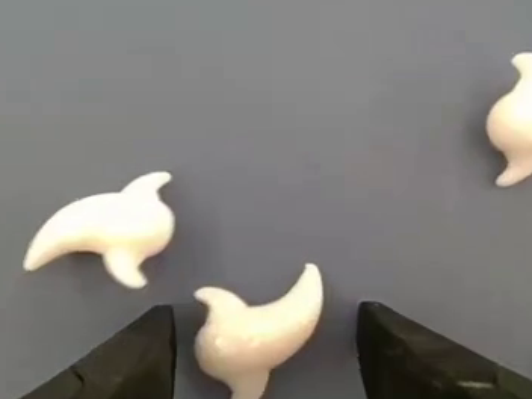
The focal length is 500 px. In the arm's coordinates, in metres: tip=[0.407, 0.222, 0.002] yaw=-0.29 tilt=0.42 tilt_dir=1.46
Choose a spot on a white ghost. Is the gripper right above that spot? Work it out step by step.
White ghost: pixel (254, 345)
Spot straight below the gripper: (270, 337)
Offset right in the picture ≈ -0.004 m
Offset up in the picture ≈ -0.001 m
Picture right, in the arm's axes = (cos(yaw), sin(yaw)) = (cos(-0.29), sin(-0.29)) = (0.958, -0.286)
Picture up, in the arm's axes = (-sin(yaw), cos(yaw)) = (0.286, 0.958)
Move = offset right × picture right + offset up × picture up = -0.004 × (0.958, -0.286) + (-0.001) × (0.286, 0.958) = (-0.004, 0.000) m
New position = tip + move = (0.407, 0.222) + (-0.004, 0.000) = (0.403, 0.222) m
Distance to move = √((-0.004)² + 0.000²) = 0.004 m
Lined up (within 0.02 m)? 0.004 < 0.02, so yes
